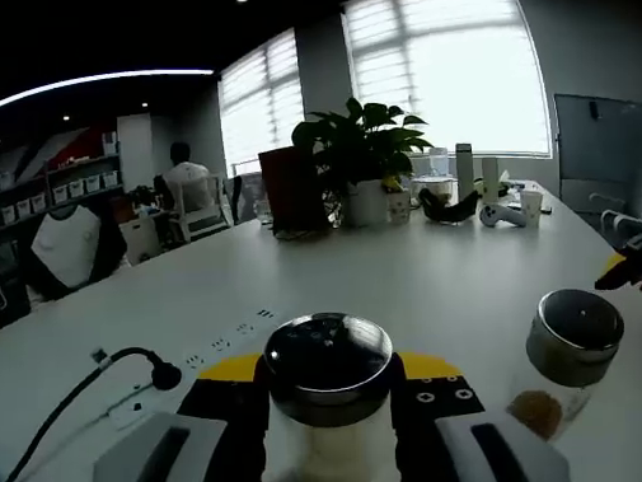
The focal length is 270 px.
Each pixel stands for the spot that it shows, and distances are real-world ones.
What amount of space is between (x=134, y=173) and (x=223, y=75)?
2.271m

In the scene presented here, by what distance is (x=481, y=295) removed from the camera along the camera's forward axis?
318 millimetres

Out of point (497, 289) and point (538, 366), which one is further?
point (497, 289)

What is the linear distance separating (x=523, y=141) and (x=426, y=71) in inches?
39.93

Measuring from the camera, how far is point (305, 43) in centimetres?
240.3

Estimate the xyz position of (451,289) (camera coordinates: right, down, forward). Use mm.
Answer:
(190, 71, 351)

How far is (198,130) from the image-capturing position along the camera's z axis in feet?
13.660

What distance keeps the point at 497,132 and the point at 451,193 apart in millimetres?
1393

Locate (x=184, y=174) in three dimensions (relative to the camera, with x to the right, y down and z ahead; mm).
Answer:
(-1250, -598, 2170)

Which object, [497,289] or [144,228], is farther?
[144,228]

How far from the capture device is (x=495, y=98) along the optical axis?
1.577 metres

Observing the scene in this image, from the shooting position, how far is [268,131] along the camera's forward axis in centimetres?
322.9

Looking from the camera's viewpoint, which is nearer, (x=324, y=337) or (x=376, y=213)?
(x=324, y=337)

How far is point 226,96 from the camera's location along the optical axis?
3.550m

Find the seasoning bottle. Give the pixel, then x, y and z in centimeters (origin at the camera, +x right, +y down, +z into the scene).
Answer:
(328, 399), at (0.2, 5.9, 8.7)

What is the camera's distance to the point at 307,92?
262.1cm

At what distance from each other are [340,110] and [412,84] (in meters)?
0.789

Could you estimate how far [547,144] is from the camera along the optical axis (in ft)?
4.679
